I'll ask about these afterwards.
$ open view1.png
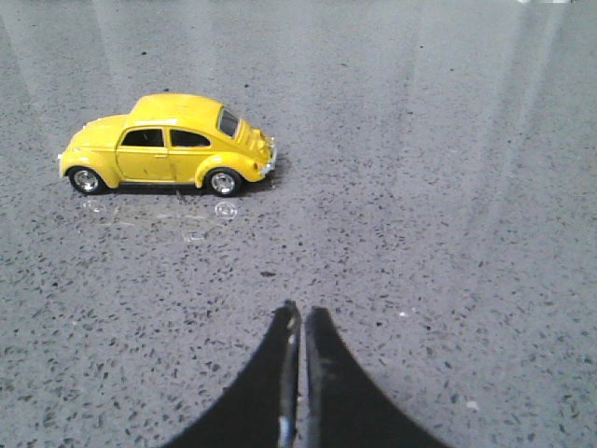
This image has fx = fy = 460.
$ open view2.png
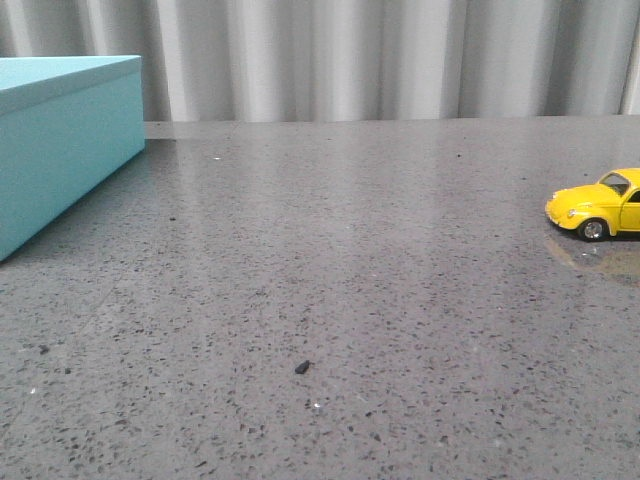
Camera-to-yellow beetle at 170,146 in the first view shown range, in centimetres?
22cm.
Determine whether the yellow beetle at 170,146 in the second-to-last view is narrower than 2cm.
No.
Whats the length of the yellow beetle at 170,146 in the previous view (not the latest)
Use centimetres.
11cm.
